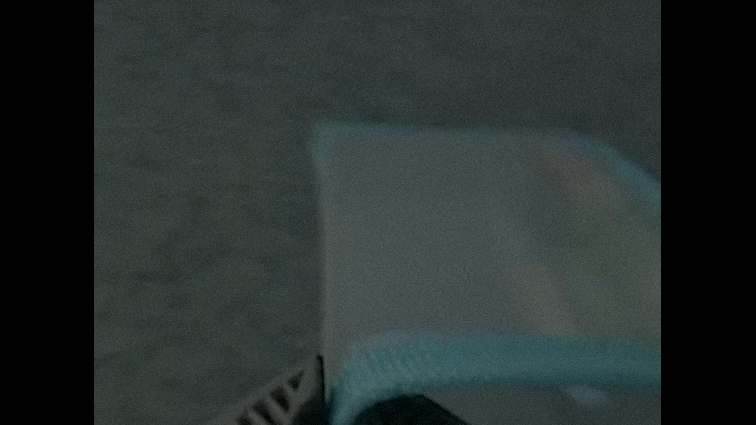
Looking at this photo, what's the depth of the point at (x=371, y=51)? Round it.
around 13 inches
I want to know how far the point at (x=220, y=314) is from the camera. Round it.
around 10 inches
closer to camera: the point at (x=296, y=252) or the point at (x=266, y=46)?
the point at (x=296, y=252)
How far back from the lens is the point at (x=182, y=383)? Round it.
around 9 inches
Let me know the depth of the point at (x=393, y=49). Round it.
around 13 inches
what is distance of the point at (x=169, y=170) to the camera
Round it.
around 12 inches
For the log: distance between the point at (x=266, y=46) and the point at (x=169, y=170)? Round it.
around 3 inches
